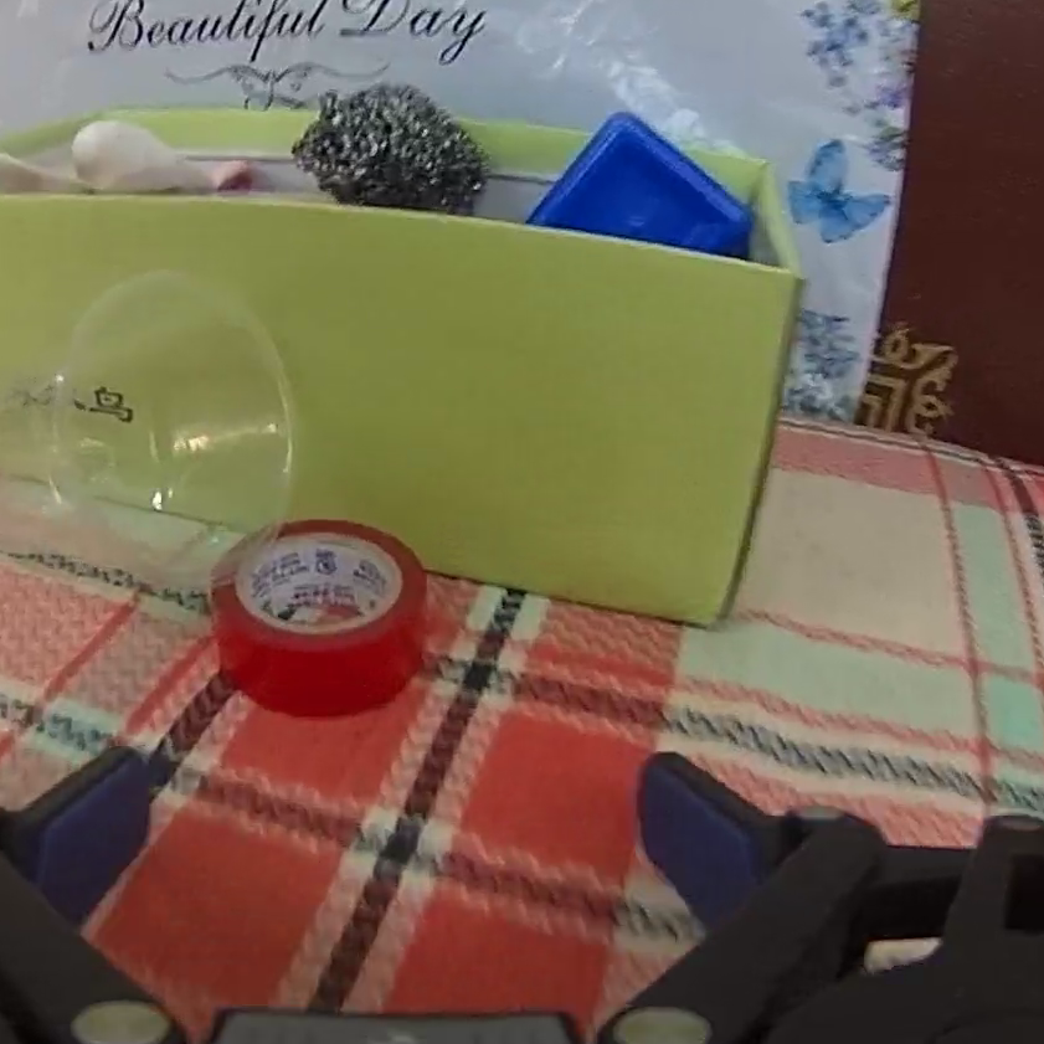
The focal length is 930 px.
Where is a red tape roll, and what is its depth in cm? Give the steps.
Position in the image: (322, 610)
Edges: (214, 618), (423, 618)
Apparent size = 423 - 214 = 209 px
True size: about 4.3 cm
Depth = focal length * true size / apparent size = 930 * 4.3 / 209 = 19.1 cm
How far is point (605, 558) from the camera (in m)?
0.210
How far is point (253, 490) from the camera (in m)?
0.232
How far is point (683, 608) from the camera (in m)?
0.211
